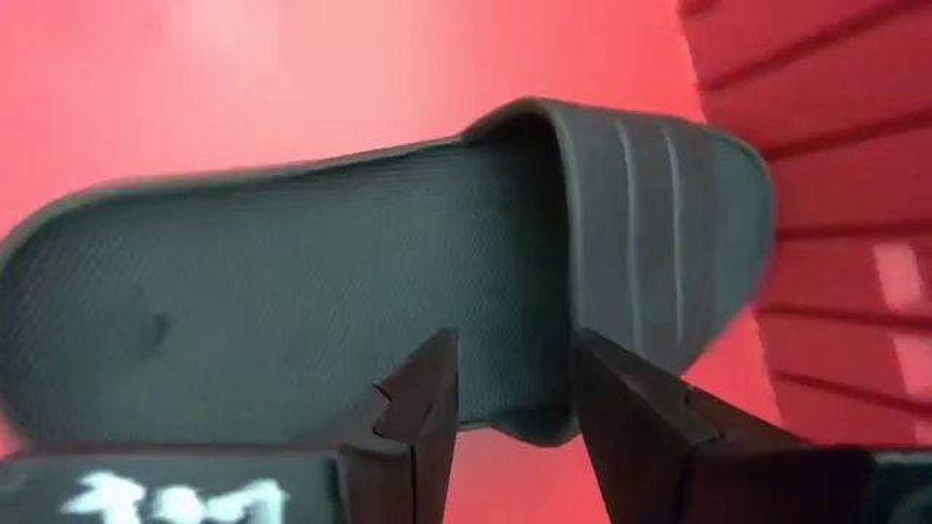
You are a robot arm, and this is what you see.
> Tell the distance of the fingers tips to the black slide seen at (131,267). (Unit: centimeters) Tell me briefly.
The straight-line distance between the gripper tips and the black slide seen at (131,267) is 10.1cm.
